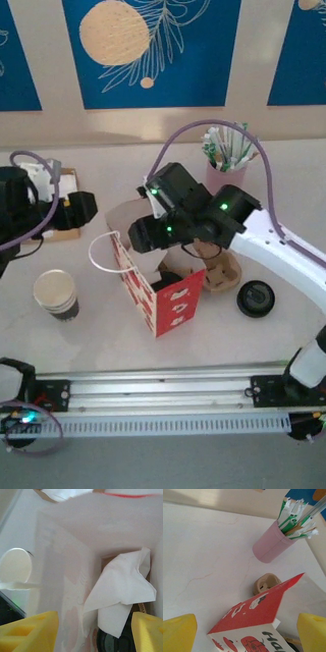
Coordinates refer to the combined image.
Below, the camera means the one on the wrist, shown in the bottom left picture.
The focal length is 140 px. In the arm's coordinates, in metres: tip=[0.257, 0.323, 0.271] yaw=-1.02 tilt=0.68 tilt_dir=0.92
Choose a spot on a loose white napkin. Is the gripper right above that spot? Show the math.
Loose white napkin: at (121, 586)
Where the gripper would land: (118, 602)
Gap right in the image ≈ 0.006 m
Gap up in the image ≈ 0.025 m
Image right, in the arm's axes = (cos(yaw), sin(yaw)) = (cos(-1.02), sin(-1.02)) = (0.523, -0.852)
Image up, in the arm's axes = (-sin(yaw), cos(yaw)) = (0.852, 0.523)
Move = gap right × image right + gap up × image up = 0.006 × (0.523, -0.852) + 0.025 × (0.852, 0.523) = (0.024, 0.008) m
Goal = tip + move = (0.257, 0.323) + (0.024, 0.008) = (0.281, 0.331) m
Distance to move = √(0.024² + 0.008²) = 0.025 m
Lined up (within 0.02 m)? 0.025 ≥ 0.02, so no
